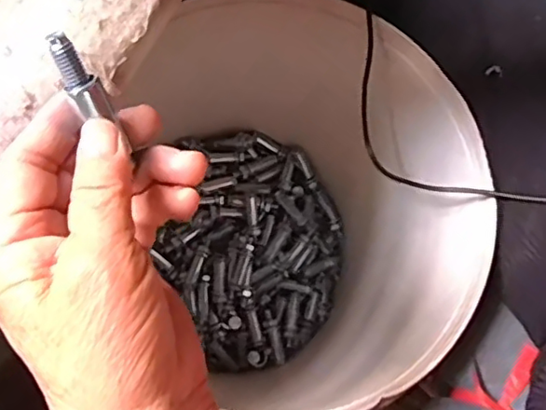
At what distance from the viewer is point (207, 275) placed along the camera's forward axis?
25.24 inches

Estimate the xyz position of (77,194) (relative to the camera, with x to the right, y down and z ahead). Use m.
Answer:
(-0.064, -0.003, 0.188)

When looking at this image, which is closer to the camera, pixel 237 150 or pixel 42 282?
pixel 42 282

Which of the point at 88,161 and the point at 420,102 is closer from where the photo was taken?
the point at 88,161

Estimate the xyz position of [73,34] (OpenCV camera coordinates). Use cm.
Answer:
(-8.9, -7.6, 24.8)

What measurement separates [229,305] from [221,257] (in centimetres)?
5.2

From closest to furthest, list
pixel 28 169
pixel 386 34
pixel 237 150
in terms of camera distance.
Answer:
pixel 28 169
pixel 386 34
pixel 237 150

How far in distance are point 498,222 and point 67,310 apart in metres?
0.33

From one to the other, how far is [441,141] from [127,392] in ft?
1.20

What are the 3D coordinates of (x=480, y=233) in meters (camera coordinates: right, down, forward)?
(0.142, 0.019, 0.436)

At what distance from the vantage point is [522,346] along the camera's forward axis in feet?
1.47

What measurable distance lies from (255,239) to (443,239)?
0.23m

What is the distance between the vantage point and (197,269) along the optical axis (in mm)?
634

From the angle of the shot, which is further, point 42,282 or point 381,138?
point 381,138

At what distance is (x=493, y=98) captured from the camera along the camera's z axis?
0.43 meters

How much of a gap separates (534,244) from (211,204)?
0.34 m

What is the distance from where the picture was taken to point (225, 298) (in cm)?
64.5

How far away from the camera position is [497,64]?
0.43m

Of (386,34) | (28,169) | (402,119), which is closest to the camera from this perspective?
(28,169)

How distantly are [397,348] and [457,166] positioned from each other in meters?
0.14

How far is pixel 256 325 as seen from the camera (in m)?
0.65

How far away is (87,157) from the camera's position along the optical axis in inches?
7.62

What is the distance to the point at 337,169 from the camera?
68.4cm
